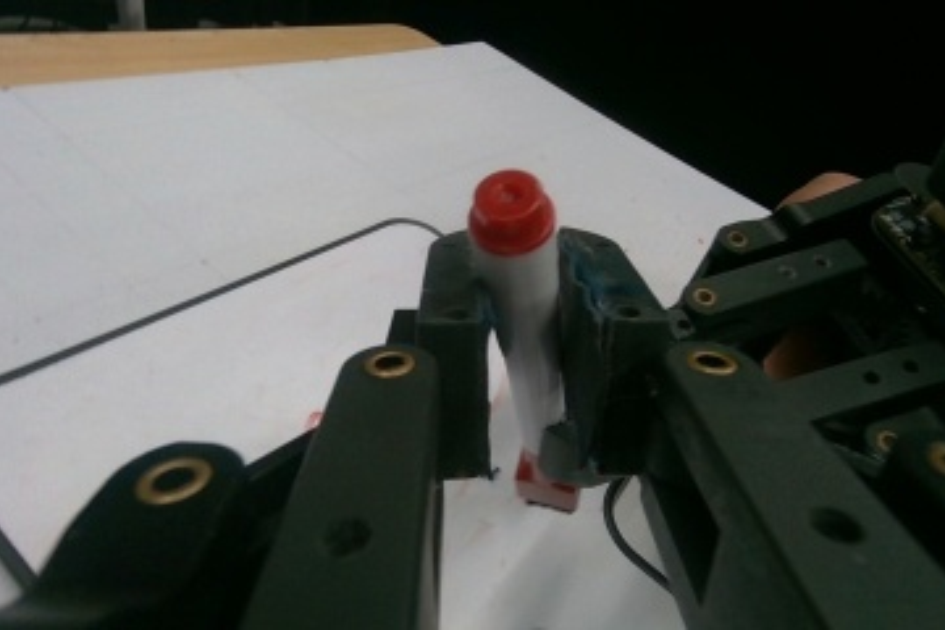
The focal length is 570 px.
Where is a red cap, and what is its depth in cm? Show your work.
Position in the image: (513, 206)
Endpoints: (513, 171), (513, 253)
Size in pixels = 253 - 171 = 82 px
Physical size: about 1.2 cm
Depth = focal length * physical size / size in pixels = 570 * 1.2 / 82 = 8.3 cm
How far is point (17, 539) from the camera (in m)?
0.139
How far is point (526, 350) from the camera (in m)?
0.096
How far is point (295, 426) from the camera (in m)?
0.186
